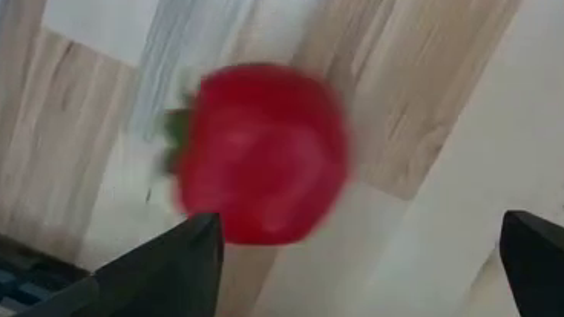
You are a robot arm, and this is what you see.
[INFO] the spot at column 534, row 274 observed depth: 90 mm
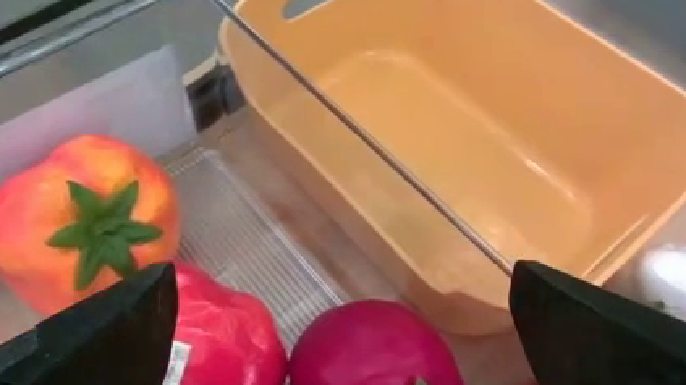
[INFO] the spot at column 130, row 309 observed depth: 81 mm
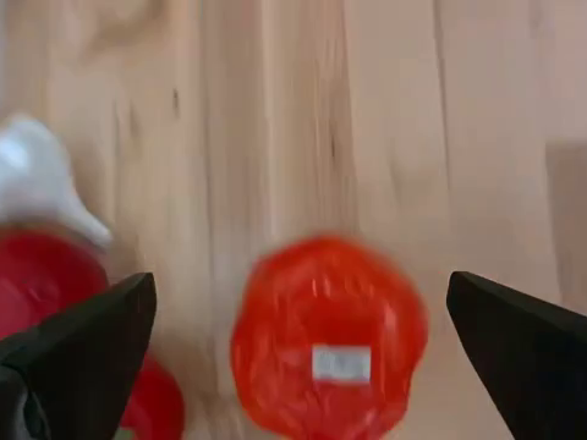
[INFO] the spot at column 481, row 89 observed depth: 197 mm
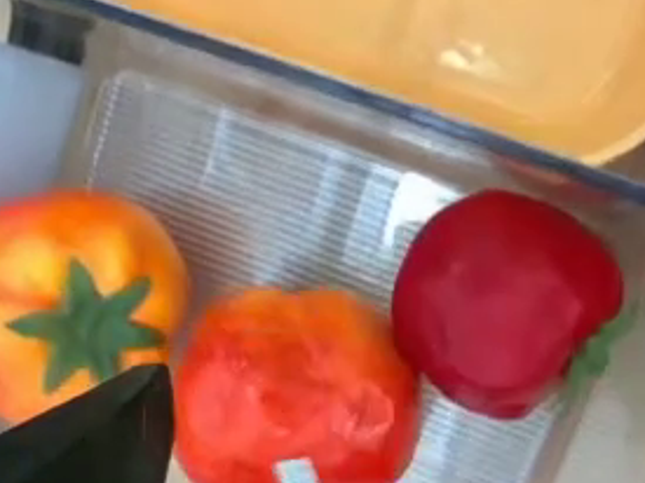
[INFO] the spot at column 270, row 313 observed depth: 229 mm
